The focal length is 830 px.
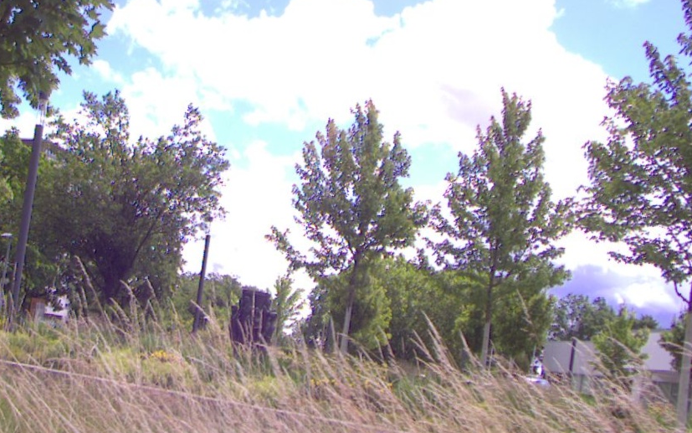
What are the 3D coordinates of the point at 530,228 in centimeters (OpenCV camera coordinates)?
(385, 29, 1864)

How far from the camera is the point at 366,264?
1850 centimetres

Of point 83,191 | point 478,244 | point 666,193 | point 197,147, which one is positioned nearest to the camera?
point 666,193

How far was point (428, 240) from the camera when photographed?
62.3 ft

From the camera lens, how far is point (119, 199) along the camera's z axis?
3363cm

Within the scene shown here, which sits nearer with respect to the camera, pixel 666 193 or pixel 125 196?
pixel 666 193

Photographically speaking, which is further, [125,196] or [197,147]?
[197,147]

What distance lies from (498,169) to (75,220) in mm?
19900

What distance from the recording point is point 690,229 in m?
12.0

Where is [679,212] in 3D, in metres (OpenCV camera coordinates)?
(4.22, 0.00, 11.65)

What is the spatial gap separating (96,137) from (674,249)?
92.6 ft

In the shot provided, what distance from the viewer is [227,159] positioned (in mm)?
34615

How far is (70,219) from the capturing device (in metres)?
33.5

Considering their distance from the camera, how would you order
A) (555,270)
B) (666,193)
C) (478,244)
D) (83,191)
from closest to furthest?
(666,193) → (555,270) → (478,244) → (83,191)

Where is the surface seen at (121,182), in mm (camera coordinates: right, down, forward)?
(-9161, -1422, 33178)

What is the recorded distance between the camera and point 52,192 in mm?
32241

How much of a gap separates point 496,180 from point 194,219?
18152 mm

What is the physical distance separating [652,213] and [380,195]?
8632 millimetres

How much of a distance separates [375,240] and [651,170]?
7.74 metres

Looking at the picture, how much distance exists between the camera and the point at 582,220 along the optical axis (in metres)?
13.3

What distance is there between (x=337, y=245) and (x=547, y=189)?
5.17 m

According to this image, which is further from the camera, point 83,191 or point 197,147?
point 197,147

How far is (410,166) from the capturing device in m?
19.8
